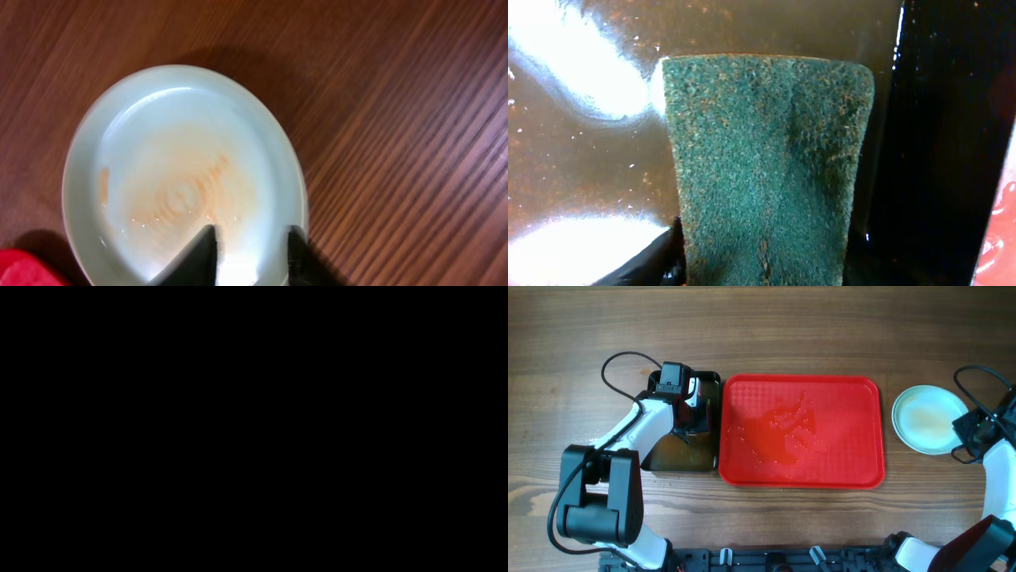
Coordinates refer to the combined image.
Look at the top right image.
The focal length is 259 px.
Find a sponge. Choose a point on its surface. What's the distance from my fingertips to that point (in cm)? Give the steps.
Where the fingertips would meet: pixel (759, 234), depth: about 9.5 cm
Sponge: pixel (765, 166), depth: about 6.7 cm
Forward = object depth - fingertip depth = 6.7 - 9.5 = -2.8 cm
Right of the fingertips: about 0.2 cm
Down from the fingertips: about -2.8 cm
Straight-line distance = sqrt(forward^2 + right^2 + down^2) = sqrt((-2.8)^2 + 0.2^2 + (-2.8)^2) = 4.0 cm
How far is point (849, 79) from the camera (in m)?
0.062
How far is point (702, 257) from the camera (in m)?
0.070
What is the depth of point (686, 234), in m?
0.069
